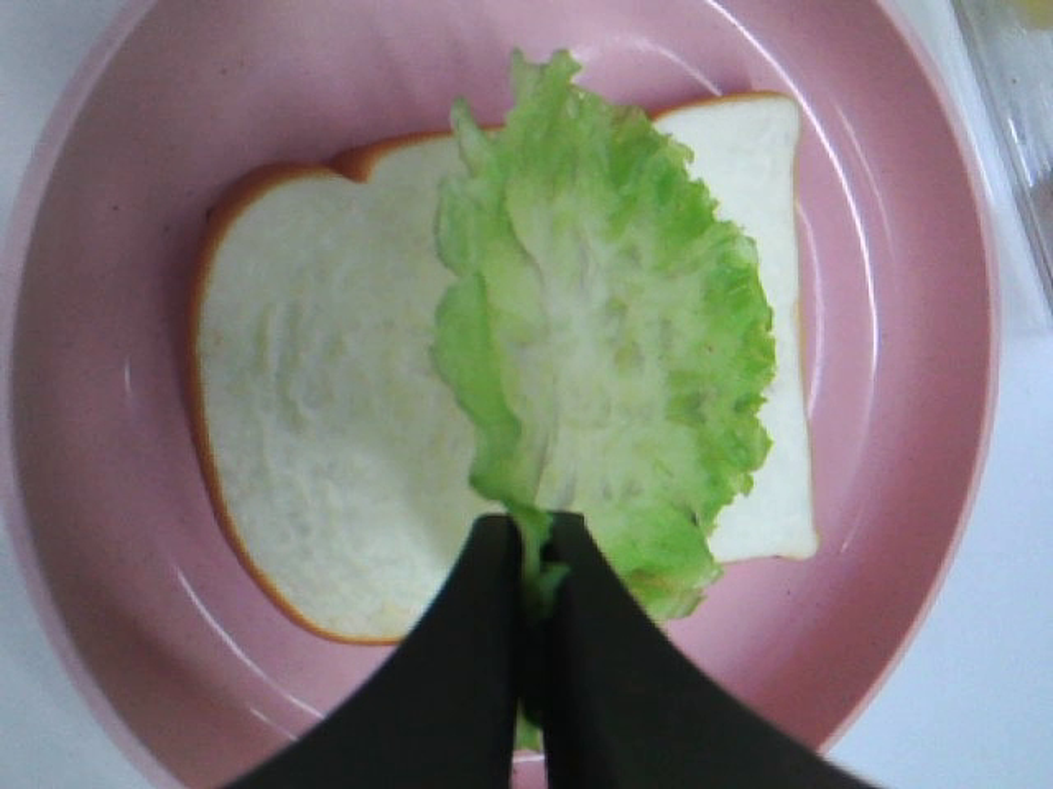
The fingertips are 66 mm off the table.
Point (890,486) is 19 mm above the table.
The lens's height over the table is 174 mm.
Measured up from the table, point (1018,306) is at 0 mm.
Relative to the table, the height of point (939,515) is 29 mm.
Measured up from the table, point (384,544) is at 29 mm.
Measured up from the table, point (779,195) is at 25 mm.
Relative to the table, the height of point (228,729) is 18 mm.
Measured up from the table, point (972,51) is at 0 mm.
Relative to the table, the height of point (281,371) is 27 mm.
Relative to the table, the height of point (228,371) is 25 mm.
